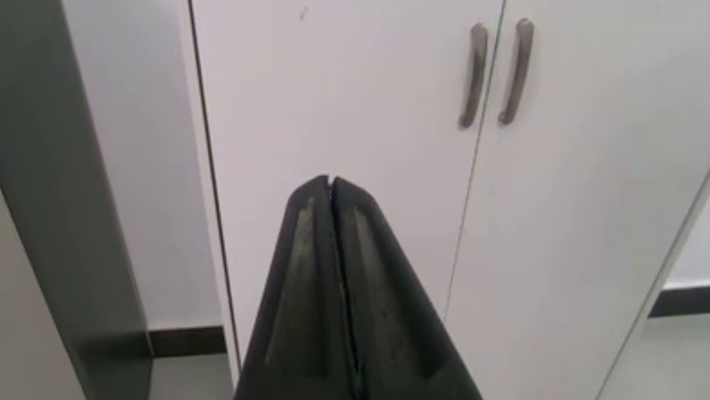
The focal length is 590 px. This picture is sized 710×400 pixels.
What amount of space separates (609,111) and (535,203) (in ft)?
0.398

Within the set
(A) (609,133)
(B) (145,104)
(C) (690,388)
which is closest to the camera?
(A) (609,133)

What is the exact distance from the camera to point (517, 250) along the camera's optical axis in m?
0.736

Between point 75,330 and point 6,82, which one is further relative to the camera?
point 75,330

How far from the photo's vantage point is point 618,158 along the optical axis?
2.201 feet

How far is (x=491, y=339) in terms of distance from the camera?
33.00 inches

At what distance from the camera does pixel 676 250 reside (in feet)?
2.477

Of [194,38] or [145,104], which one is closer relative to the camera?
[194,38]

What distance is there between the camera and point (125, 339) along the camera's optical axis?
3.251 ft

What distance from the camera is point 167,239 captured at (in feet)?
3.388

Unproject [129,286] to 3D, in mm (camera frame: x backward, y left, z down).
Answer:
(-1029, 402, 154)

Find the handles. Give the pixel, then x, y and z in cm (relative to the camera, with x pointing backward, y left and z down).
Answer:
(475,75), at (-57.7, -10.6, -11.3)

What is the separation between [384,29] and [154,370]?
91.1cm

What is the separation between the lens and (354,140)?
0.607m

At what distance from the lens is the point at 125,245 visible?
1.023 meters

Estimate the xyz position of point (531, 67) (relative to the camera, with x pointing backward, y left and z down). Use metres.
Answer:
(-0.592, -0.160, -0.122)

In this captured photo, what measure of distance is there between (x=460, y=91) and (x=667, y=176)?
0.265m

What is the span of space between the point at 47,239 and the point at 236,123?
28.4 cm

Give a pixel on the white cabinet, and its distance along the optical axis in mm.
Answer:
[339,89], 570 mm
